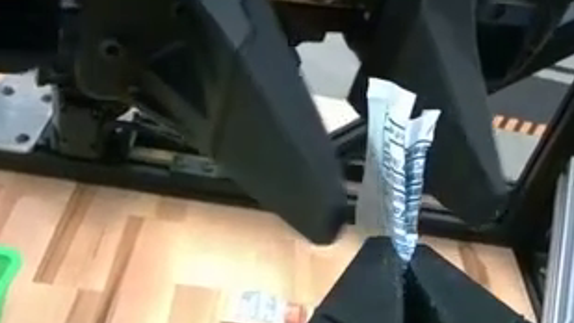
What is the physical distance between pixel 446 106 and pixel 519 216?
1.304 ft

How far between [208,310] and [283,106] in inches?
12.62

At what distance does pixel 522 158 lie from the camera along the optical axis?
51.2 centimetres

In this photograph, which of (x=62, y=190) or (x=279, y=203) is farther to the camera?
(x=62, y=190)

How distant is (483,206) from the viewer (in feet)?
0.38

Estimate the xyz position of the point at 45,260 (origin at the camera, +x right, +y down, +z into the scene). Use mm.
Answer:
(-157, 65, 413)

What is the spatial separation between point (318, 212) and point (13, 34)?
94 millimetres

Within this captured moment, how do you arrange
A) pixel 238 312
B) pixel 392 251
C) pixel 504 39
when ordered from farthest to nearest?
pixel 238 312
pixel 504 39
pixel 392 251

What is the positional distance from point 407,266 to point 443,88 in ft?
0.17

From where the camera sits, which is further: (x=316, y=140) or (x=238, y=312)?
(x=238, y=312)

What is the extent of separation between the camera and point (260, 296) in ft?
1.36

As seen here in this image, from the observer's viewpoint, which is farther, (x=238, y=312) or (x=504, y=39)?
(x=238, y=312)

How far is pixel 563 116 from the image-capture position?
0.43 m

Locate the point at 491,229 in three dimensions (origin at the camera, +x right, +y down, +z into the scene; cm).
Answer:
(17.6, 5.8, 50.1)

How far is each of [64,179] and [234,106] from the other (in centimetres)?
39.0

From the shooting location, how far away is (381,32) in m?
0.16

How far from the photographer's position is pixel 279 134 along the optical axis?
0.349 ft

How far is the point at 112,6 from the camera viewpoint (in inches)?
5.29

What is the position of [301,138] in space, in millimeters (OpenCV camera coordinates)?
(3, -4, 105)

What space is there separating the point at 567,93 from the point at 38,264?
15.36 inches

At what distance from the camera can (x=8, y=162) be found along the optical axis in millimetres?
462

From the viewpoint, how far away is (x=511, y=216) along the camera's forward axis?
0.49m

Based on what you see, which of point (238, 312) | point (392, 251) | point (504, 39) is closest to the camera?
point (392, 251)
